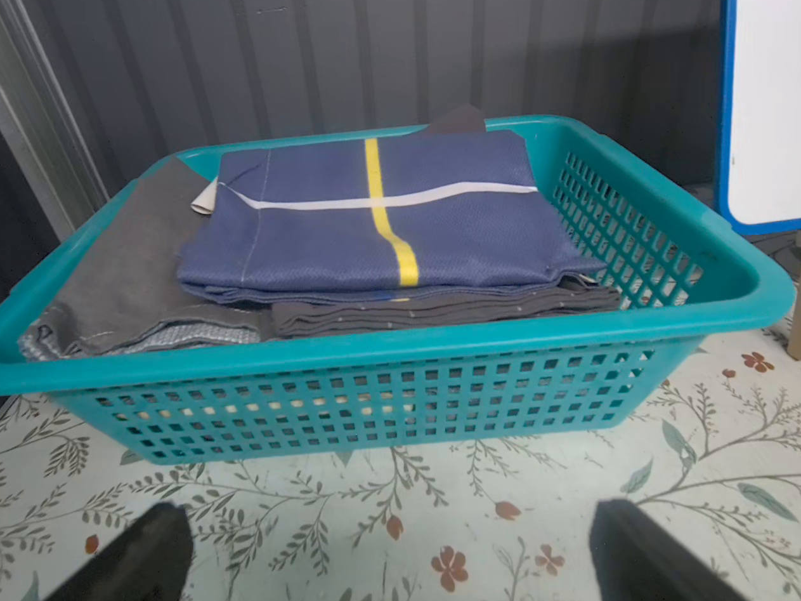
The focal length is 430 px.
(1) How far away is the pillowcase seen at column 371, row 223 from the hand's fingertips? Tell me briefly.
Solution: roughly 6.7 inches
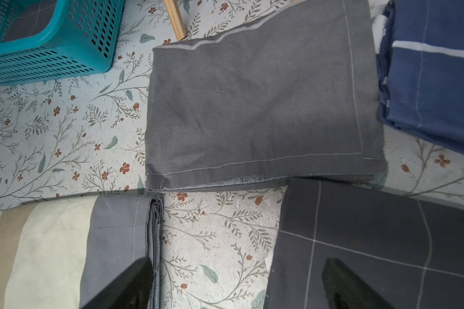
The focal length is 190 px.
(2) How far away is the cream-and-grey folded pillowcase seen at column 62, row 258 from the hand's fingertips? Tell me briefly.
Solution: roughly 11.9 inches
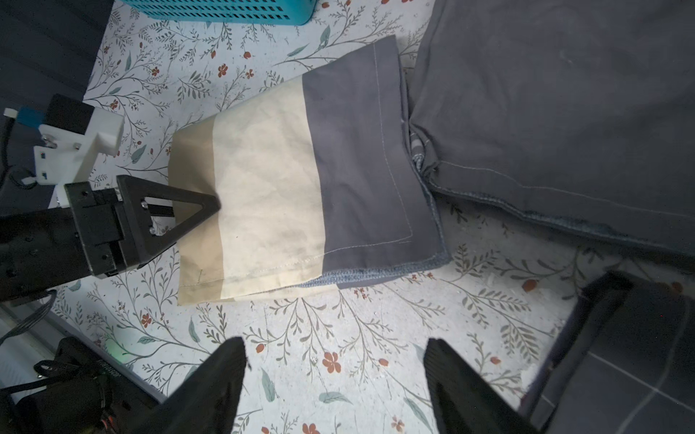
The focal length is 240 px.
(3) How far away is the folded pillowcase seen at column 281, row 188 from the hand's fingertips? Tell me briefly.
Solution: roughly 6.5 inches
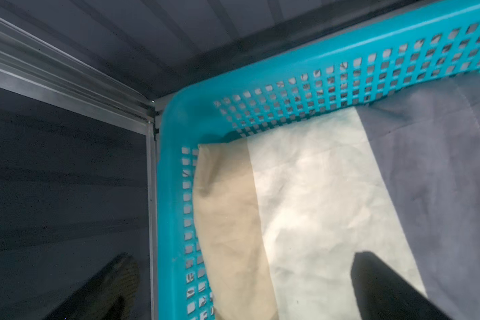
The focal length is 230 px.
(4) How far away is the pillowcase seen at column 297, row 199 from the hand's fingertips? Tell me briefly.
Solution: roughly 4.9 inches
